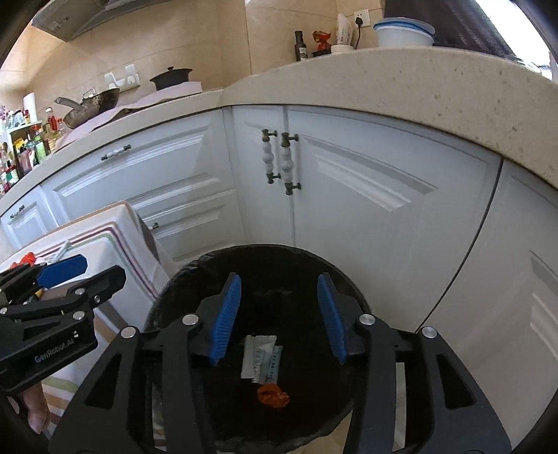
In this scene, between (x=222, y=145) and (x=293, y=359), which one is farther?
(x=222, y=145)

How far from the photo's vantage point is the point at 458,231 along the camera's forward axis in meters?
0.140

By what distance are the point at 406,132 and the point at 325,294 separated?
0.161 m

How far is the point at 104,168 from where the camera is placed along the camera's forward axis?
53.1 centimetres

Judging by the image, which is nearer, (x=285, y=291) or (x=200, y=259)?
(x=200, y=259)

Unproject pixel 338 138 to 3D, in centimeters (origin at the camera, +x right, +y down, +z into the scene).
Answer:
(7.6, -11.1, 25.4)

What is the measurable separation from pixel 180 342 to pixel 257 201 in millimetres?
638

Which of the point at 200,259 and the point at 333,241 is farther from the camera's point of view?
the point at 333,241

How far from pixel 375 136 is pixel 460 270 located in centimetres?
16.0

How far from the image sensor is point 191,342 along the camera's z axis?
0.065m

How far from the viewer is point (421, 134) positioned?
0.144 metres

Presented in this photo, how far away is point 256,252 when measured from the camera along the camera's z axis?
31.2 centimetres

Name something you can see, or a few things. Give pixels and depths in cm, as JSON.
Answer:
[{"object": "crumpled orange wrapper", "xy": [274, 396], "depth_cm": 26.4}, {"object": "black bin", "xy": [265, 279], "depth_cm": 33.2}]

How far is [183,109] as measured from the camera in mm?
563

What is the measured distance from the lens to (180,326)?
7.0 centimetres

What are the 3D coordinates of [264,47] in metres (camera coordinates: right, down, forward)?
(-0.060, -0.673, 0.607)

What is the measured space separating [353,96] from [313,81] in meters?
0.070

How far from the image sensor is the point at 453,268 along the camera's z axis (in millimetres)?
153
